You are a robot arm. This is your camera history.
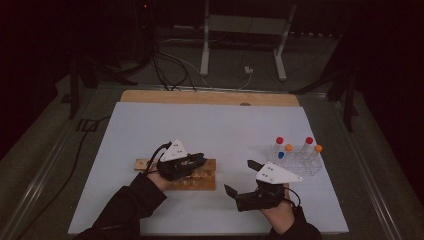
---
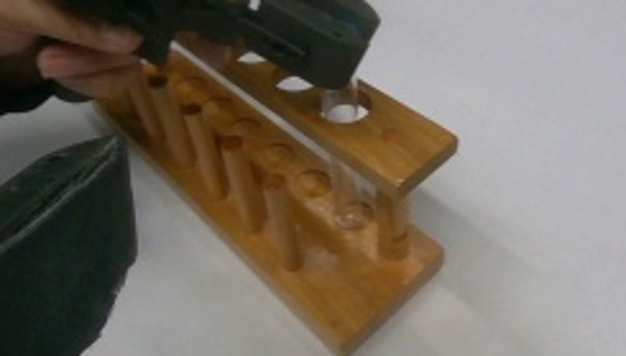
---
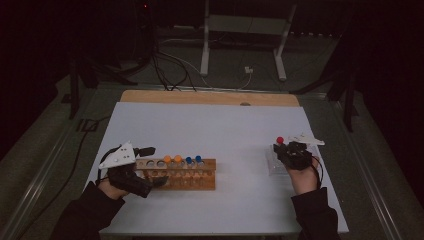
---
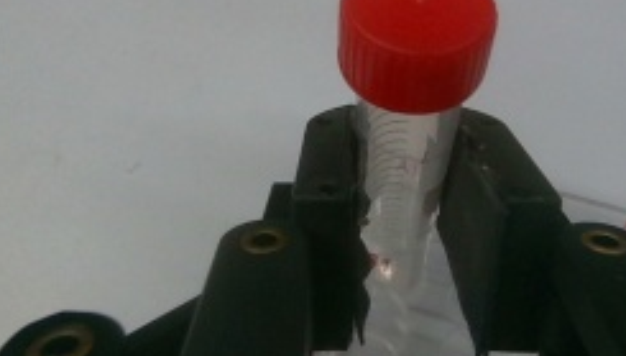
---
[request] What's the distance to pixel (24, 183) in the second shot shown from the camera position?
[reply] approximately 7.5 centimetres
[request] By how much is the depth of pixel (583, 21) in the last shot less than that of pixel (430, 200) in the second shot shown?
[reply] 6.9 centimetres
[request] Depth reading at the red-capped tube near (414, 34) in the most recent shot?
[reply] approximately 5.5 centimetres
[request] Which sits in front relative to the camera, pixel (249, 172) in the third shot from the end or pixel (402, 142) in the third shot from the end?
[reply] pixel (402, 142) in the third shot from the end
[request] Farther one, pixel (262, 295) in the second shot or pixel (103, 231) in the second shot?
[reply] pixel (262, 295) in the second shot
